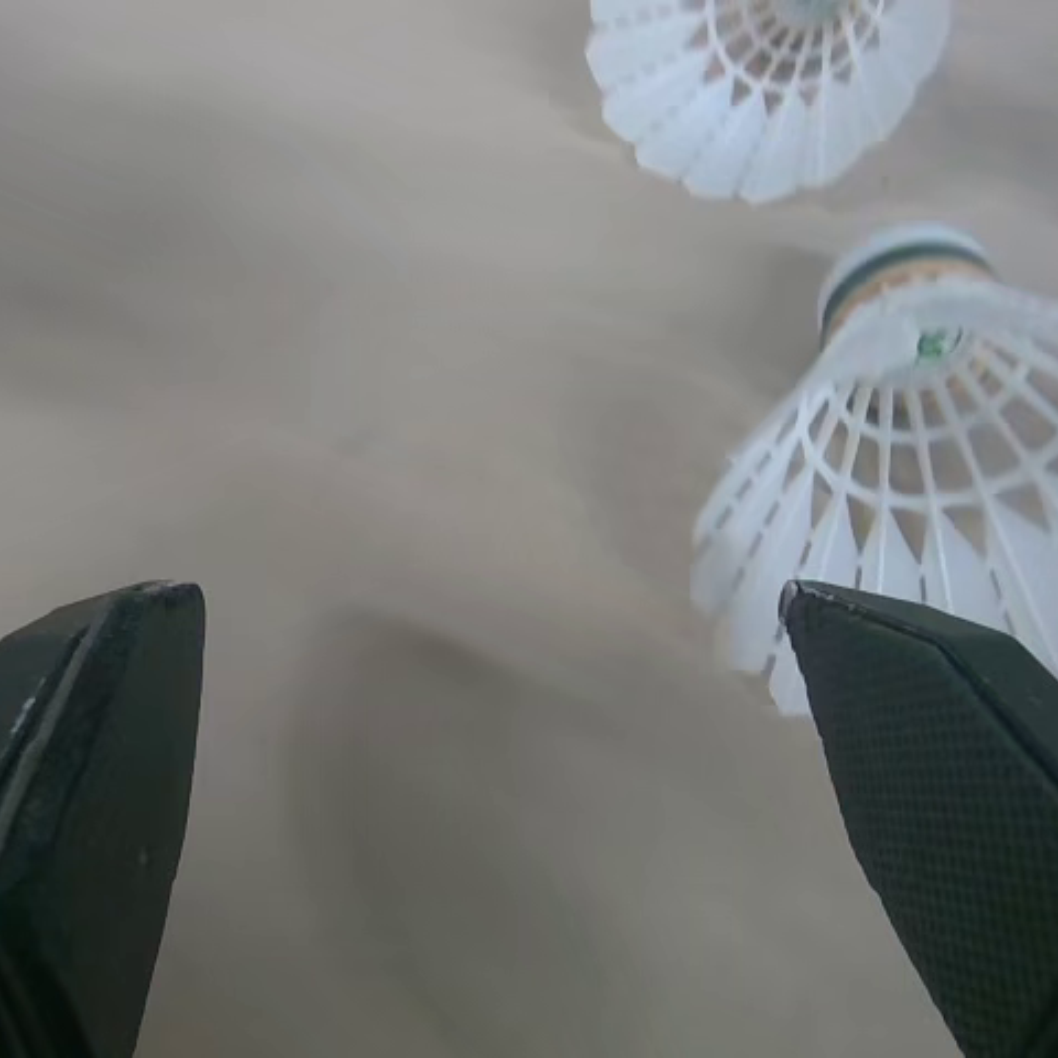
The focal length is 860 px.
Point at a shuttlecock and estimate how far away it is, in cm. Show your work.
Location: (752, 100)
Endpoints: (605, 101), (911, 101)
Size in the image = 911 - 605 = 306 px
Actual size ≈ 6.5 cm
Distance from the camera = focal length · actual size / size in the image = 860 · 6.5 / 306 = 18.3 cm
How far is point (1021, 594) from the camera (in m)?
0.12
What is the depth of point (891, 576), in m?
0.12
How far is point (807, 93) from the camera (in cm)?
18.3
